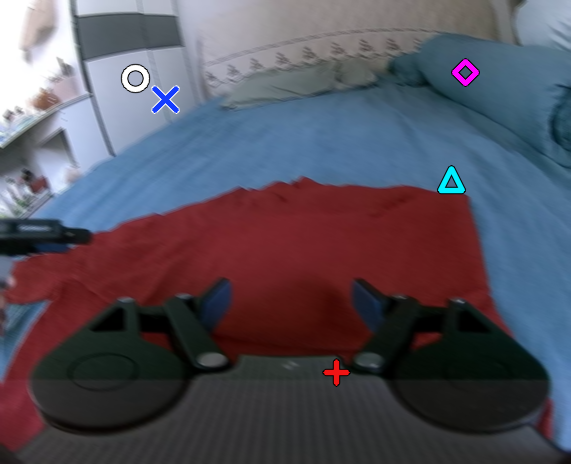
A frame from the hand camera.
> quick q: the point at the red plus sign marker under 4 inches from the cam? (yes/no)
Yes.
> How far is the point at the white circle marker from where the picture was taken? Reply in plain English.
Close to 40.2 inches.
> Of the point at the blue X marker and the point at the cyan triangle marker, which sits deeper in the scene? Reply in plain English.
That would be the point at the blue X marker.
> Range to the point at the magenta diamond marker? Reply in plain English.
The depth is 18.6 inches.
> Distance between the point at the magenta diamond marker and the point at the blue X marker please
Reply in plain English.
57.3 inches or so.
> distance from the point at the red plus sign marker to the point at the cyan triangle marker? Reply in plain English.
It comes to 12.3 inches.
